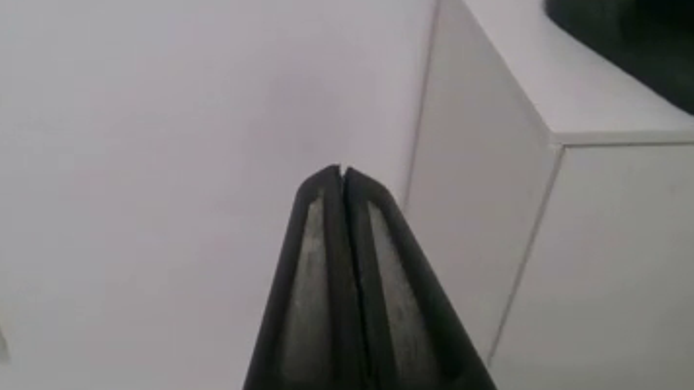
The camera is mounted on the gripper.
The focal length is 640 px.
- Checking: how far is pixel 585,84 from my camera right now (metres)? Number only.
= 0.474
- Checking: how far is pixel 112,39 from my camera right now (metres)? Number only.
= 0.651
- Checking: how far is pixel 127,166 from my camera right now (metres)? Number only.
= 0.741
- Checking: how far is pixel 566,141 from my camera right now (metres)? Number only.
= 0.425
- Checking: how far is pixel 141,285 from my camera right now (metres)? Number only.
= 0.857
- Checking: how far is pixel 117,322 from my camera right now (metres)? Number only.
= 0.894
